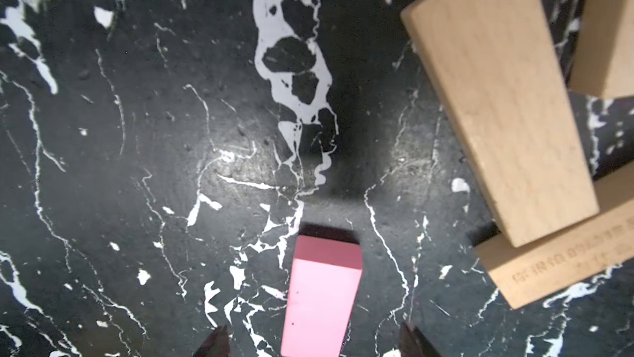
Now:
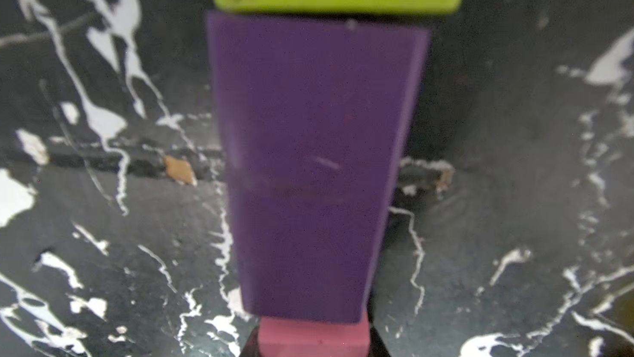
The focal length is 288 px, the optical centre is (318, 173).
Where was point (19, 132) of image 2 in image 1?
out of view
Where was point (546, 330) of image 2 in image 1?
out of view
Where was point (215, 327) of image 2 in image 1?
[11, 21]
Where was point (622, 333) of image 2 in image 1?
out of view
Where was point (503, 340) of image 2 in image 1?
out of view
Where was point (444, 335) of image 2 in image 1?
out of view
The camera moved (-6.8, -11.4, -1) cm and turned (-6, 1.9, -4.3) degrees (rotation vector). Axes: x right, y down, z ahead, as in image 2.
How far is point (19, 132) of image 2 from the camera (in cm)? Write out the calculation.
Match in image 1: out of view, so can't triangulate
Estimated depth ≈ 6.4 cm
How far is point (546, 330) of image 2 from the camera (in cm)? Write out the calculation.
Match in image 1: out of view, so can't triangulate
Estimated depth ≈ 8.8 cm
